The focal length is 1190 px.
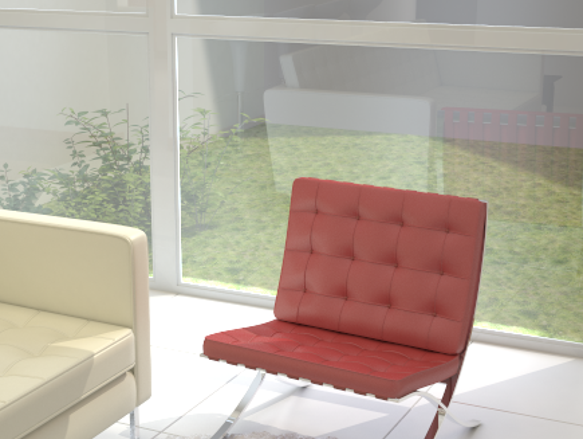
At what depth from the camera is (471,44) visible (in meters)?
4.66

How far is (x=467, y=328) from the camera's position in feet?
12.8

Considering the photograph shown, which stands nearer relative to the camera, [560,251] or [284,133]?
[560,251]

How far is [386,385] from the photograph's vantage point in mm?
3478

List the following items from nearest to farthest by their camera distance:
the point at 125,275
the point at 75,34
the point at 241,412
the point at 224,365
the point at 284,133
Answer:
the point at 125,275, the point at 241,412, the point at 224,365, the point at 284,133, the point at 75,34

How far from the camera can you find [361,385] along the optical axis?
3.52 m

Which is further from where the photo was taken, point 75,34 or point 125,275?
point 75,34

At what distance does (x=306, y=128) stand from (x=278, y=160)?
199mm

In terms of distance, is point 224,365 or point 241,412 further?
point 224,365

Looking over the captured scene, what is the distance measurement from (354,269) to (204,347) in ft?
1.98

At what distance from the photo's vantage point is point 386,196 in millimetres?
4003

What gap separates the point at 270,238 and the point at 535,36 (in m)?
1.44

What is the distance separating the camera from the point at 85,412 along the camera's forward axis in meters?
3.54

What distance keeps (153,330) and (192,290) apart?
1.62ft

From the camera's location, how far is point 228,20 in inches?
200

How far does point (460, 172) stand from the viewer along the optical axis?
4.80m

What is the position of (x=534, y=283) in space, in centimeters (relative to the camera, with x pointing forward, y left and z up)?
(478, -96, -26)

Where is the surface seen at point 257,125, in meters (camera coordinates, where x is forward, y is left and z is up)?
(5.13, 0.15, 0.40)

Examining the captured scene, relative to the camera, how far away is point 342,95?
494cm

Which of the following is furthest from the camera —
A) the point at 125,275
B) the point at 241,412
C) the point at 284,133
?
the point at 284,133

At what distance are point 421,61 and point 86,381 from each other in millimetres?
2020

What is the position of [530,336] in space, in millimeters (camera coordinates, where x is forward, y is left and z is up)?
(4837, -957, -471)

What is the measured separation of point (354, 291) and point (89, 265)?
35.7 inches
